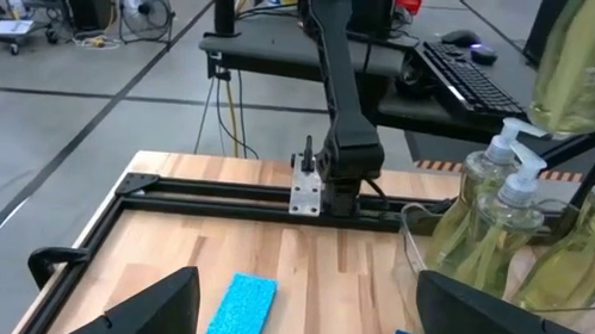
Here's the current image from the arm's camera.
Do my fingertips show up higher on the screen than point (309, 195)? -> no
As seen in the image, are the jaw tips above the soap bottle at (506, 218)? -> no
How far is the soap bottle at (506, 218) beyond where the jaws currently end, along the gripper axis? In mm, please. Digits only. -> 242
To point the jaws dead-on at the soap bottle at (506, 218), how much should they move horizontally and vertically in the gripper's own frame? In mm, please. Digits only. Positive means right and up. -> +204, -68
